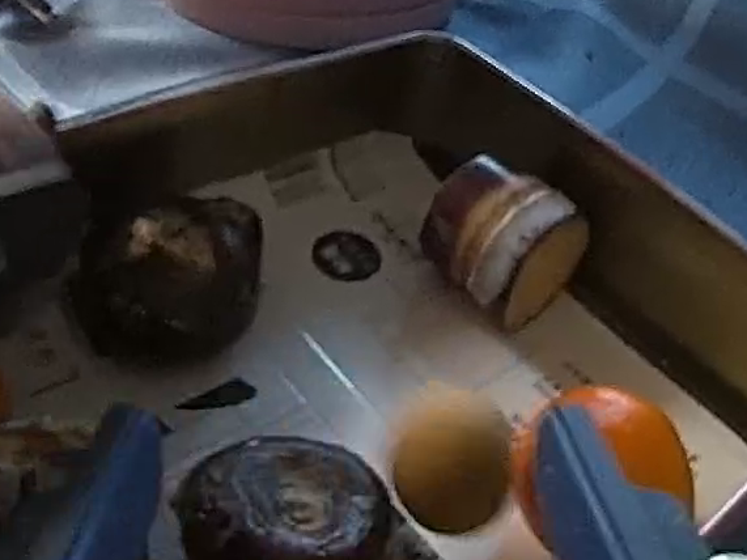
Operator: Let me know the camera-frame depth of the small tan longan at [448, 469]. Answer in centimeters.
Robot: 13.9 cm
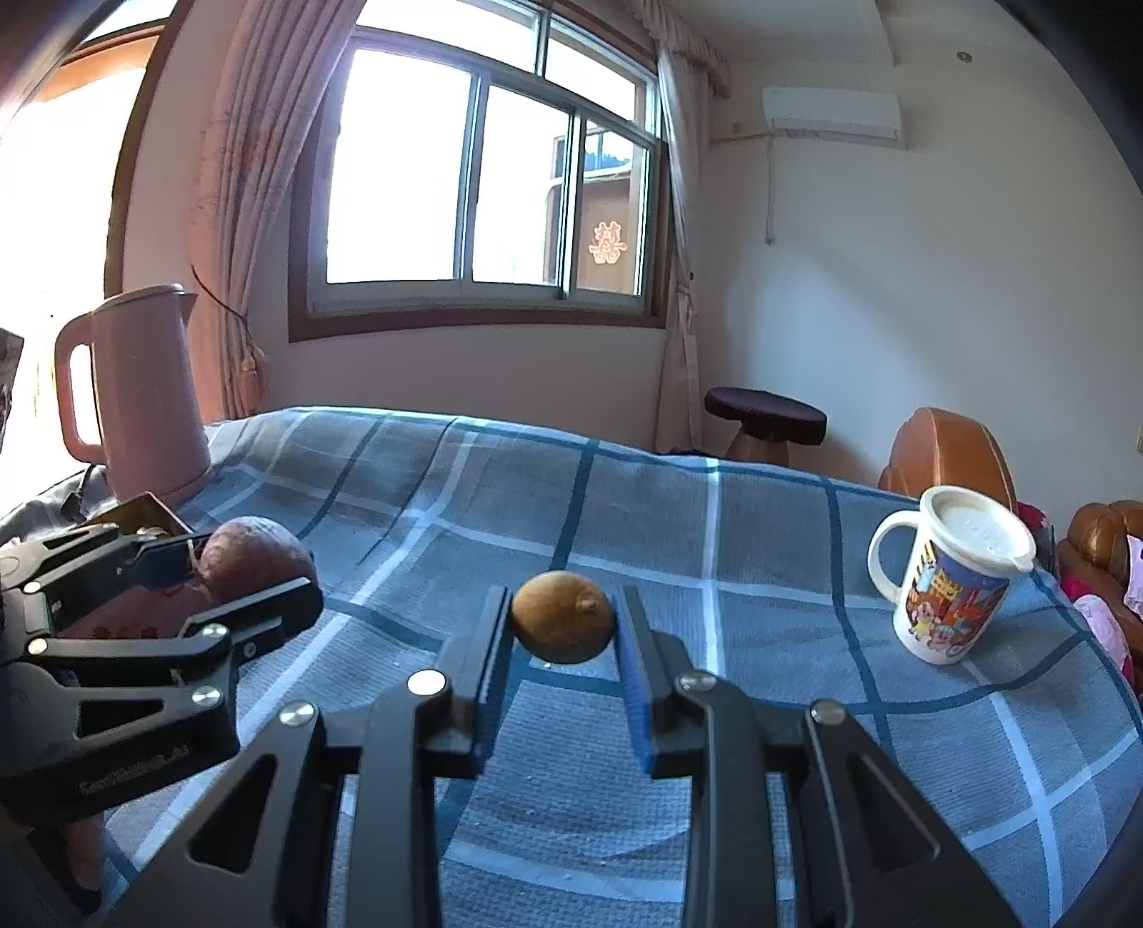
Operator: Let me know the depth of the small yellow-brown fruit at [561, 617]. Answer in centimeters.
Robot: 10.4 cm
